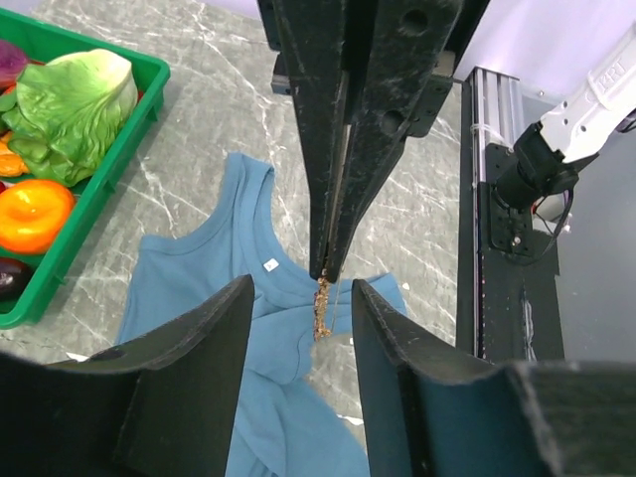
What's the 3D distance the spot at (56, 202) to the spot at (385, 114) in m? about 0.411 m
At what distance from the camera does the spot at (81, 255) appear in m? about 0.446 m
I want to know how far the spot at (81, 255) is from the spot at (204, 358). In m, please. about 0.435 m
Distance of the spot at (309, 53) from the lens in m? about 0.117 m
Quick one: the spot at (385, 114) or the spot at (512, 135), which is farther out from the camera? the spot at (512, 135)
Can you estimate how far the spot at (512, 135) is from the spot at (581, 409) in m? about 0.751 m
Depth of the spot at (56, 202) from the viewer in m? about 0.410 m
